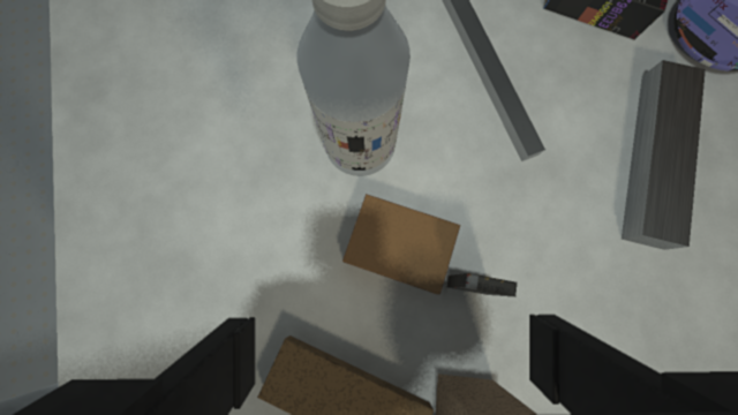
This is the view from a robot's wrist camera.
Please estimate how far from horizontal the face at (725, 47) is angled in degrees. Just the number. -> 0
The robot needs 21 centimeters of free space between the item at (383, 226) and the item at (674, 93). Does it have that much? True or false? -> False.
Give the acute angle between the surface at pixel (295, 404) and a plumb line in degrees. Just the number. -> 90
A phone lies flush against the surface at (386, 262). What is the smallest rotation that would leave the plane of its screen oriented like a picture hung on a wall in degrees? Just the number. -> 90
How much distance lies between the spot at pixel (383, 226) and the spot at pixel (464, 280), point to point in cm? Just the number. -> 7
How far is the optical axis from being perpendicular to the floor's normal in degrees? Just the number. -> 78
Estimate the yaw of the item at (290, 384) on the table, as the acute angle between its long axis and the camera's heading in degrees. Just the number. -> 64
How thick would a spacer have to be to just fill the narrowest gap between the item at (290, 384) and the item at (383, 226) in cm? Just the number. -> 6
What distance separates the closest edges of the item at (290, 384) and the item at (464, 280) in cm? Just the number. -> 8
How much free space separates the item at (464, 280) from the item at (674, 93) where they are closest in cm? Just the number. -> 11
